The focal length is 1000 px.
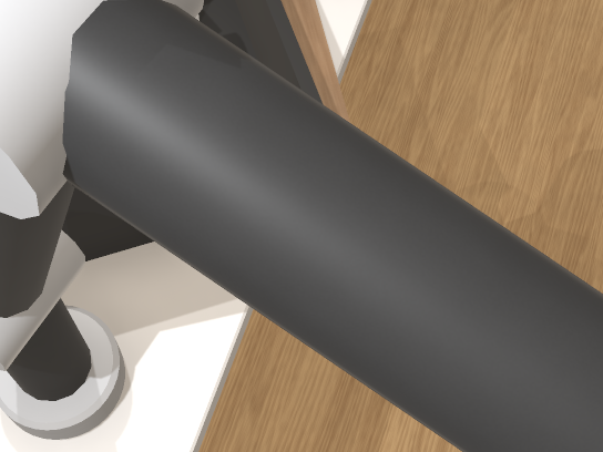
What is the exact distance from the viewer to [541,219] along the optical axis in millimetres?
1748

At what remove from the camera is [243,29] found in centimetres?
86.0

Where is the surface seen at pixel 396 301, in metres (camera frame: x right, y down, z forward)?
(0.022, 0.018, 0.232)

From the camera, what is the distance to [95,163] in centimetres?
23.8

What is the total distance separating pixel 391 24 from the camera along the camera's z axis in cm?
192.6

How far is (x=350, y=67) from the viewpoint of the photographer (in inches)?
74.14

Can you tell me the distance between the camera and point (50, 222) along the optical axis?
37.0 cm

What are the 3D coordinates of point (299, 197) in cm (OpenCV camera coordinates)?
(0.0, -0.7, 23.2)

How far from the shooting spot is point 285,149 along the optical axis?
235 mm

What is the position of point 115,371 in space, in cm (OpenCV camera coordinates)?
(-13.0, 10.2, 69.9)

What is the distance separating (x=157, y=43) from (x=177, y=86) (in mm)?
12

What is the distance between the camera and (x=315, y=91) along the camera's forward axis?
695 millimetres

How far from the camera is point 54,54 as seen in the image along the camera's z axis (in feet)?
0.75
